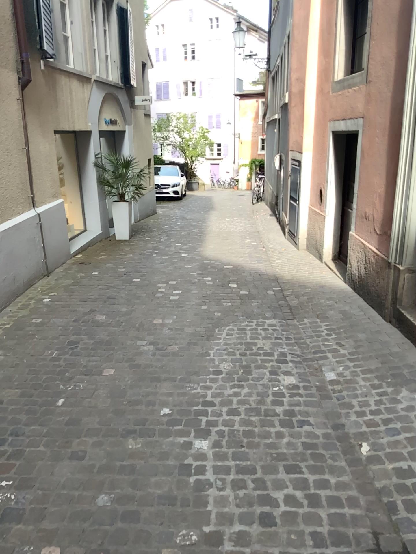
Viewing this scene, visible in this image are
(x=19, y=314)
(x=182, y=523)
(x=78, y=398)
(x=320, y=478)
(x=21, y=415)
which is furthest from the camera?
(x=19, y=314)

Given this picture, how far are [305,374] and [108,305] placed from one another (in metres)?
2.26

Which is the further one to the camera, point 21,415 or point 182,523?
point 21,415

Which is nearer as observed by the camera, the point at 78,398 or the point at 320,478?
the point at 320,478

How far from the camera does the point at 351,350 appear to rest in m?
3.53

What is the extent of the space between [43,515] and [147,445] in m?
0.62

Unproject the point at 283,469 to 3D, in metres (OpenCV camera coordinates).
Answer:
(0.38, 0.98, 2.27)

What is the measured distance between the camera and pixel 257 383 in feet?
10.3

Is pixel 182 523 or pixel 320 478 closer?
pixel 182 523

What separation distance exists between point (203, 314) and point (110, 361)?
1.26m

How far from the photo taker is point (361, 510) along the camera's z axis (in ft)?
6.59

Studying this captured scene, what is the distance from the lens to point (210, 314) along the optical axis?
4.47 metres

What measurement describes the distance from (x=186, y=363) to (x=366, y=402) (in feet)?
4.22

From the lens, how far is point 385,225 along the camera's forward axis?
389 cm

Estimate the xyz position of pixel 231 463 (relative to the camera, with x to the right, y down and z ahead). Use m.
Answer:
(0.13, 0.97, 2.32)

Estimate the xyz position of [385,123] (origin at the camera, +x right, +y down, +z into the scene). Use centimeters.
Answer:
(149, -123, 384)

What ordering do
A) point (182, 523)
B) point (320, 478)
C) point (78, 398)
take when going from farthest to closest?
point (78, 398), point (320, 478), point (182, 523)

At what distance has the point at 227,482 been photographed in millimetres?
2191

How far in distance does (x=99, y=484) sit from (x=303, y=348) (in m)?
1.99

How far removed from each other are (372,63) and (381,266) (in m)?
1.73

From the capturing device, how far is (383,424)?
261cm

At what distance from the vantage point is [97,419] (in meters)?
2.68

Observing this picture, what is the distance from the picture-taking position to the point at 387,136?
12.6ft
